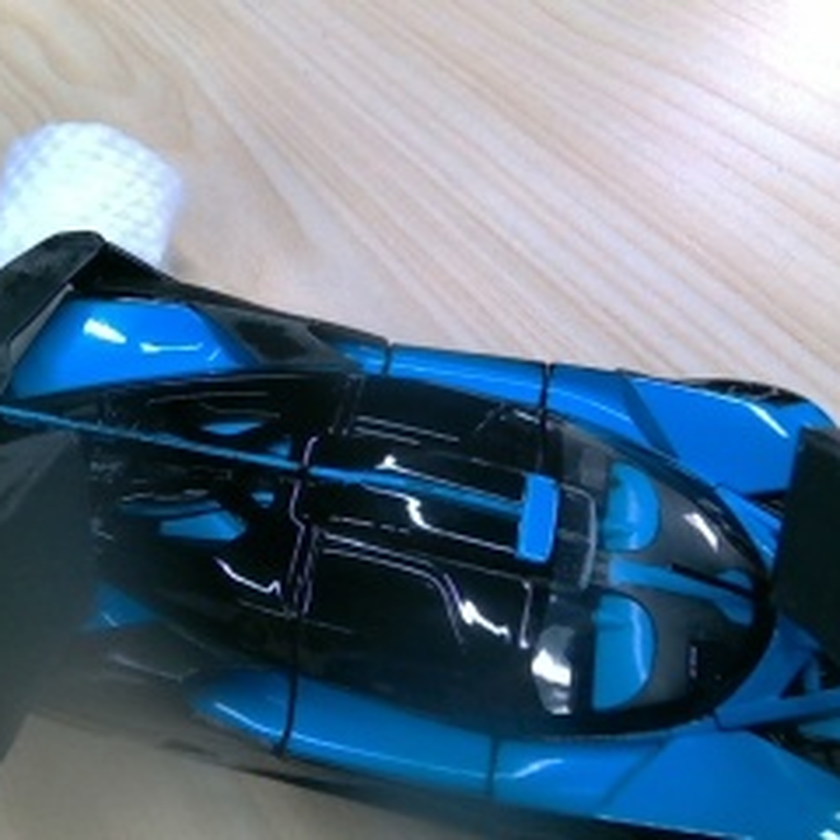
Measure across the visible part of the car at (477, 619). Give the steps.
Actual span ≈ 6.1 cm
Opposite edges: (442, 793), (531, 361)
Apparent span = sqrt((531 - 442)^2 + (793 - 361)^2) = 441 px
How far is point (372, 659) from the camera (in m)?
0.088
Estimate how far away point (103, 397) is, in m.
0.109
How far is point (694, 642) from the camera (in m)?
0.092
